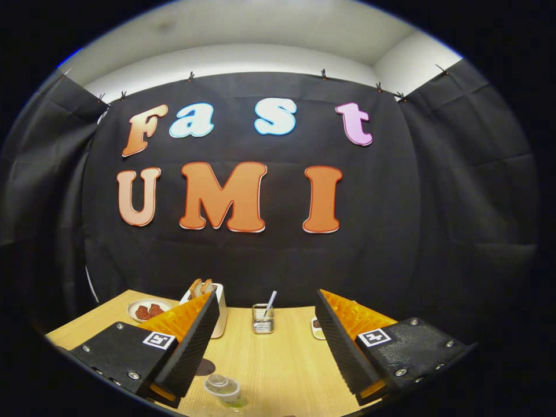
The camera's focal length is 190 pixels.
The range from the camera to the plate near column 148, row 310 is 52.7 cm.
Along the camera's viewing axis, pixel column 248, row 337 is 48.9 cm out.
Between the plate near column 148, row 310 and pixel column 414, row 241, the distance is 127.1 cm.
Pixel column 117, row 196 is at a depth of 73.3 cm.
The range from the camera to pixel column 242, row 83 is 78.6 cm.
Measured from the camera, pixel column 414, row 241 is 76.4 cm away.
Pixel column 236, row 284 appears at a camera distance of 72.1 cm.
